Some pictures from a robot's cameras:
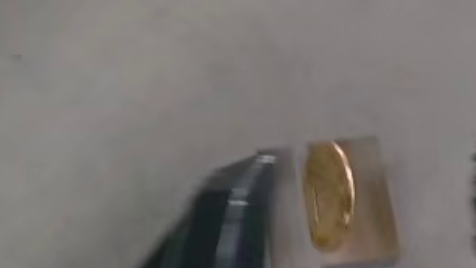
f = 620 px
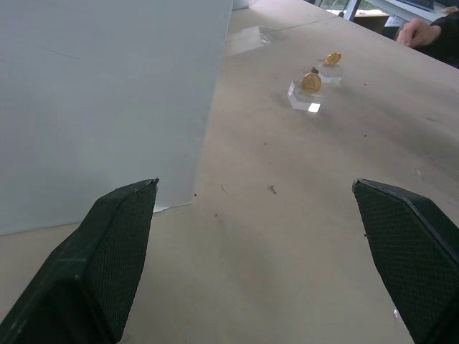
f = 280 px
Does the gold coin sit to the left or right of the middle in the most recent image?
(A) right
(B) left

A

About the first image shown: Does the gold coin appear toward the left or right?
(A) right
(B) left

A

